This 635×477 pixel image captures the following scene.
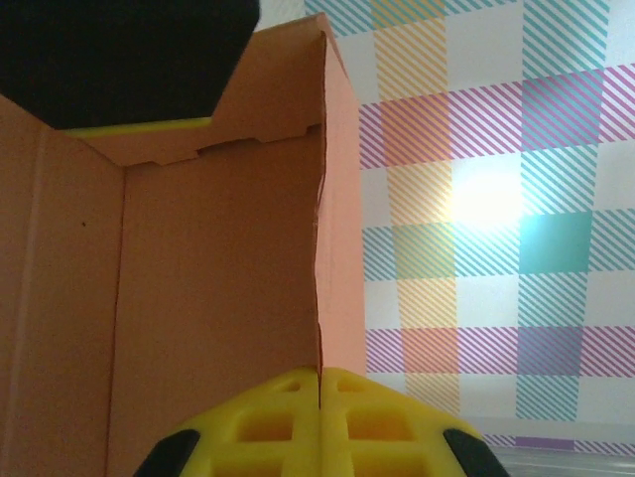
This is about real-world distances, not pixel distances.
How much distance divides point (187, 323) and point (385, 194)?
0.446 metres

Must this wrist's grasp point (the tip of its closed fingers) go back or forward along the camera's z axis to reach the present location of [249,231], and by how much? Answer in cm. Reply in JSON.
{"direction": "forward", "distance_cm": 6.3}

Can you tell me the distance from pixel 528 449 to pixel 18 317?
2.556 ft

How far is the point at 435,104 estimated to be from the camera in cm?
50.9

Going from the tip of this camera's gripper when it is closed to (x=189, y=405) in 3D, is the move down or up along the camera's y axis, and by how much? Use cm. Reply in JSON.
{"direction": "down", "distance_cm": 3.0}

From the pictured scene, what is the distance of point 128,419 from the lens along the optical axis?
157mm

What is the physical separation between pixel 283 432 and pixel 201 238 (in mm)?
105

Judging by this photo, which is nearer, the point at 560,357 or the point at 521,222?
the point at 521,222

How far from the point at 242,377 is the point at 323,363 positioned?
0.069 meters

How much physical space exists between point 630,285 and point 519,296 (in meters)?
0.140

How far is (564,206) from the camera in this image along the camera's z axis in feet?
1.692

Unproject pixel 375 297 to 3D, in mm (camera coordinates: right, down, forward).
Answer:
(100, 92, 624)

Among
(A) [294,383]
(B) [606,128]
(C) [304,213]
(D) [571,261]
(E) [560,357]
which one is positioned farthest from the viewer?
(E) [560,357]

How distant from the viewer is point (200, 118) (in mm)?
98

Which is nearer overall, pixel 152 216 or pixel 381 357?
pixel 152 216

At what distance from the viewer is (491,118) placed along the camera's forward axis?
19.68 inches

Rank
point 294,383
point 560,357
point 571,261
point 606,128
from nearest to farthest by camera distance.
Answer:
point 294,383 < point 606,128 < point 571,261 < point 560,357

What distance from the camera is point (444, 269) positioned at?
58.4 cm

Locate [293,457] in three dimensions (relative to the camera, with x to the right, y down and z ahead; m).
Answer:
(-0.003, 0.032, 0.057)

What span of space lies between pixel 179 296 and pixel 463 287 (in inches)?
20.23

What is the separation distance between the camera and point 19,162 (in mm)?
124

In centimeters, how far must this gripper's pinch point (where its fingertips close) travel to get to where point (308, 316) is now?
5.2

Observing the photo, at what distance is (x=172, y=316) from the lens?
16.1 centimetres

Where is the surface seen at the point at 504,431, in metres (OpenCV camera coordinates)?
(0.328, 0.328, 0.660)

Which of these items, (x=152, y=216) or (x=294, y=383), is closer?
(x=294, y=383)

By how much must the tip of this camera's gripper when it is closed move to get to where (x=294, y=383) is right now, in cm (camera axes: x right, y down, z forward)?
(-0.5, -0.5, -1.1)

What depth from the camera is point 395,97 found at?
20.33 inches
